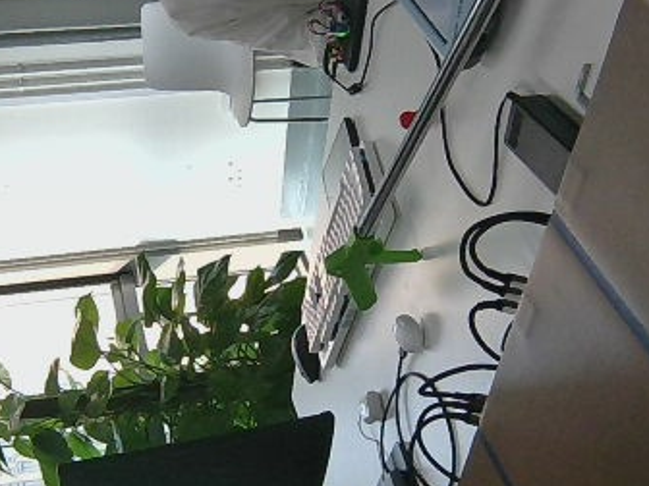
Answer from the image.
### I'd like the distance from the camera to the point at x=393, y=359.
122.3 centimetres from the camera.

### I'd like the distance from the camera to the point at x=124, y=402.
304.1 centimetres from the camera.

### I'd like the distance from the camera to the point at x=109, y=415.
299.9 centimetres from the camera.

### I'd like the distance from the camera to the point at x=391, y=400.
123.9 centimetres from the camera.

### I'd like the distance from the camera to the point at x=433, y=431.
109.4 centimetres from the camera.

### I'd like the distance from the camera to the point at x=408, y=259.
108.9 centimetres from the camera.

